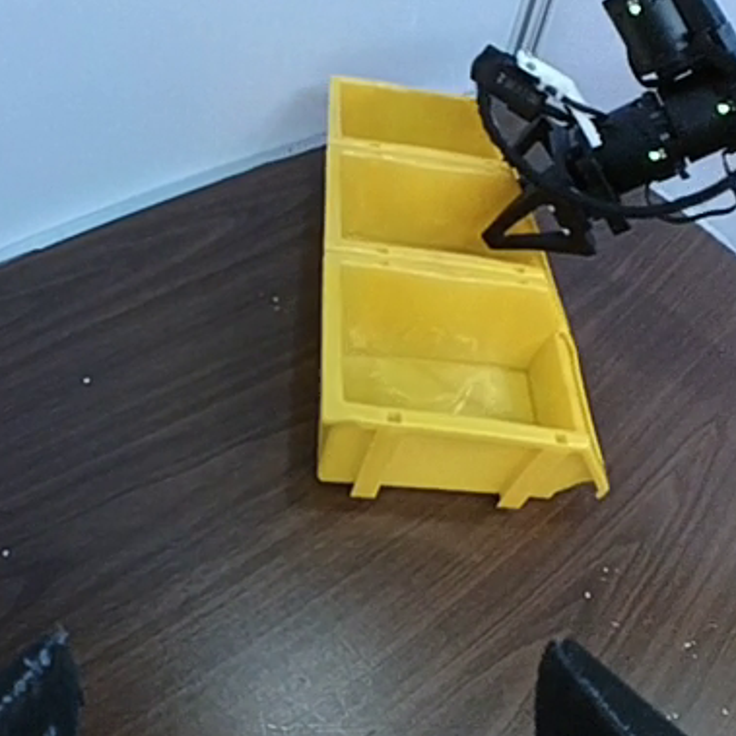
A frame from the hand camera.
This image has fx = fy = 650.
Query: How far away is the yellow plastic three-compartment bin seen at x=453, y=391 from the hand's fingertips? Answer in a sentence.
Result: The distance separating the yellow plastic three-compartment bin from the fingertips is 0.337 m.
